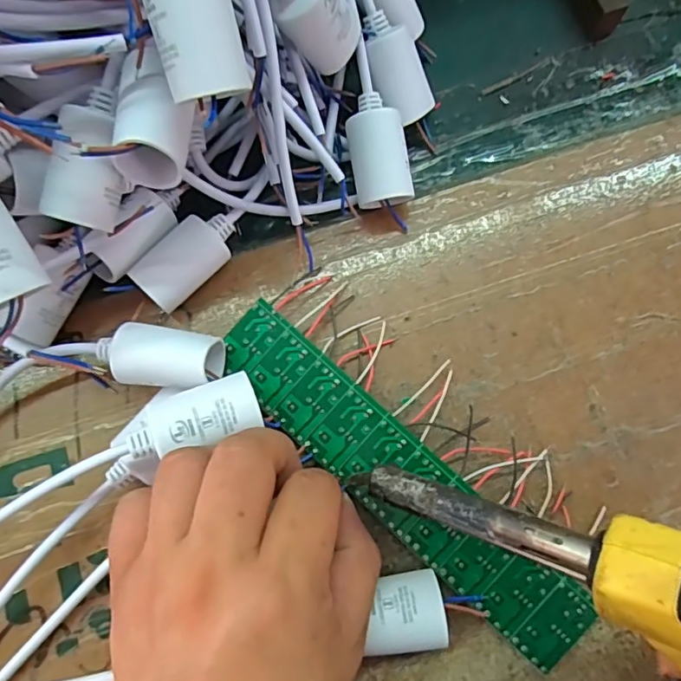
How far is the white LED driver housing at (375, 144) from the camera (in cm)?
28.1
